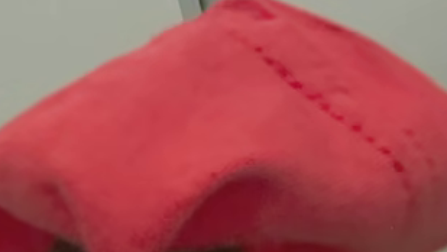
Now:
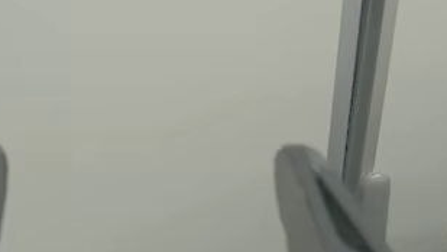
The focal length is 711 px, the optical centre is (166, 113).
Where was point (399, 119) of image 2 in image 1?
hidden
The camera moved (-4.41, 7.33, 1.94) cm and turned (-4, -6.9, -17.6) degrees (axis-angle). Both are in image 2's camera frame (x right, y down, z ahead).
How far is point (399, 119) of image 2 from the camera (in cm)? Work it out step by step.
Same point in image 1: hidden, so can't triangulate
Depth by eye ≈ 84.0 cm
